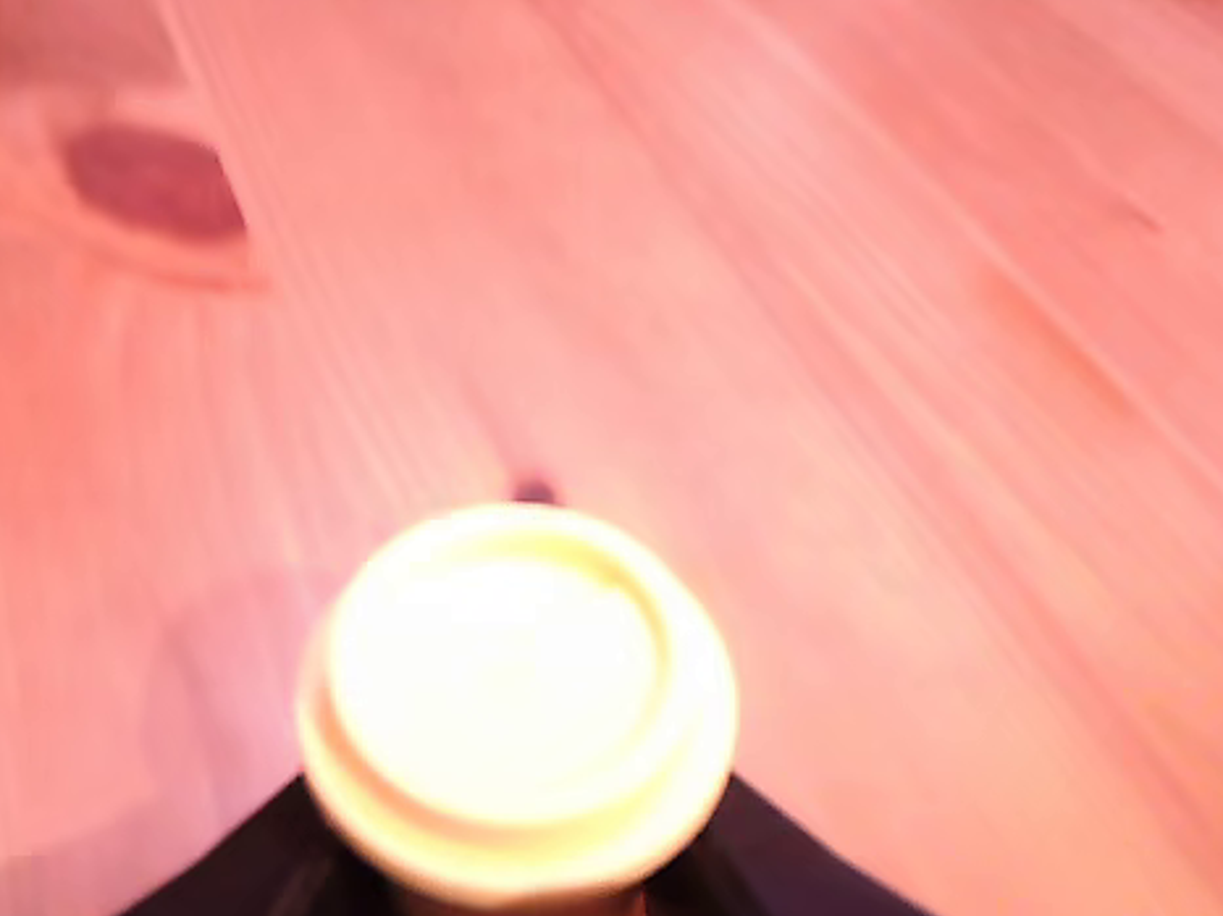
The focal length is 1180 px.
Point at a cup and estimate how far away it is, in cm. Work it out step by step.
Location: (518, 702)
Opposite edges: (326, 615), (674, 854)
Span in the image = √((674 − 326)² + (854 − 615)²) = 422 px
Actual span ≈ 3.3 cm
Depth = focal length × actual span / span in the image = 1180 × 3.3 / 422 = 9.2 cm
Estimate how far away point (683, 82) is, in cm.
25.8
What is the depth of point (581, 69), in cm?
25.4
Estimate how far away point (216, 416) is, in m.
0.171
